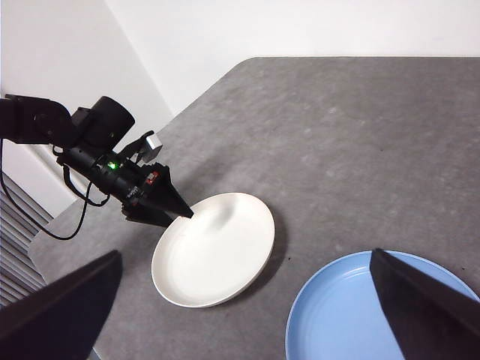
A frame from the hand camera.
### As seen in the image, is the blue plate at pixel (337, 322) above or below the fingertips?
below

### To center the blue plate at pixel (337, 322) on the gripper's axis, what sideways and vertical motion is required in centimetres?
right: 10.2 cm and down: 21.4 cm

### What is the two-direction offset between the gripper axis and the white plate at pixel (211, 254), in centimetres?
left: 5.4 cm and down: 22.6 cm

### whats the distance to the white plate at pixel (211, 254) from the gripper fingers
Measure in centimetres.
approx. 41.1 cm

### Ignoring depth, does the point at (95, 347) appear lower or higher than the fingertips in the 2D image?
lower

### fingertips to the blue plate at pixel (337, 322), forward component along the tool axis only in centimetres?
approx. 19.1 cm

